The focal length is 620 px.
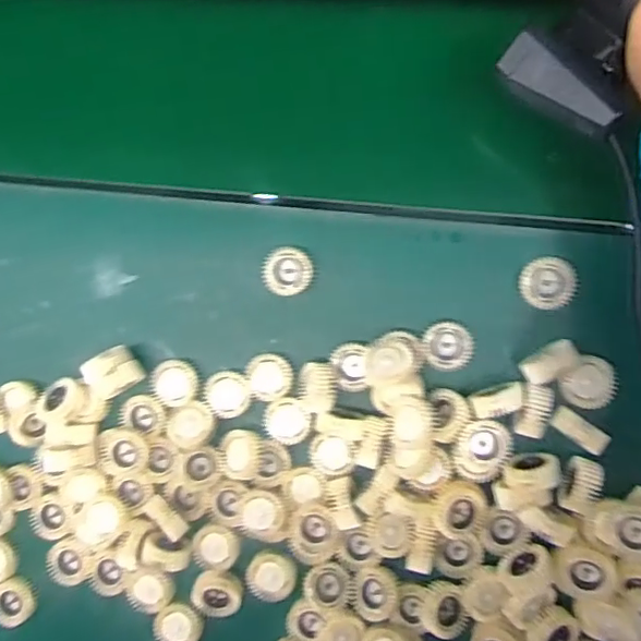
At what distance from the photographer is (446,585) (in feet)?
1.280

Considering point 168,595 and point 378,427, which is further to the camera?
point 168,595

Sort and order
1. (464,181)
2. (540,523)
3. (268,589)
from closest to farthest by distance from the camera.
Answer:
(540,523)
(268,589)
(464,181)

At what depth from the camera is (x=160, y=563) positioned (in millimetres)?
409

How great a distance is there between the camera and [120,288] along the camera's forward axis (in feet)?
1.376

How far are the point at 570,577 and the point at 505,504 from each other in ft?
0.173

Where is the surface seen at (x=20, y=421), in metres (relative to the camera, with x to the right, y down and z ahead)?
(-0.199, 0.067, 0.411)

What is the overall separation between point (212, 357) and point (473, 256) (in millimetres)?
183

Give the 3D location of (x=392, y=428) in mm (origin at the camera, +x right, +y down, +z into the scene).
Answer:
(44, 66, 376)

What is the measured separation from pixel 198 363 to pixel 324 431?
0.098m

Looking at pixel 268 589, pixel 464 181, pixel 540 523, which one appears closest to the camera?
pixel 540 523

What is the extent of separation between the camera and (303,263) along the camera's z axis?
1.279 ft

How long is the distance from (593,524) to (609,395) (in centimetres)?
7.7

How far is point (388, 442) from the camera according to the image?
1.234 ft

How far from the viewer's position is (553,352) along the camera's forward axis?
0.366 meters

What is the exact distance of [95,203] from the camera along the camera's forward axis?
0.418 m

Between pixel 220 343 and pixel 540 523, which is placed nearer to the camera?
pixel 540 523

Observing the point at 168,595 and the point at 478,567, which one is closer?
the point at 478,567

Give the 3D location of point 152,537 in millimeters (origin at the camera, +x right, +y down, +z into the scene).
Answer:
(-112, 144, 410)

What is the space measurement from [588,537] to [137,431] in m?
0.288

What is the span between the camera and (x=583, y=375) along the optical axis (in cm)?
37.2

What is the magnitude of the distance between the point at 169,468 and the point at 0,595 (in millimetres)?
162

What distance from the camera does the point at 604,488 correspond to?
0.357m
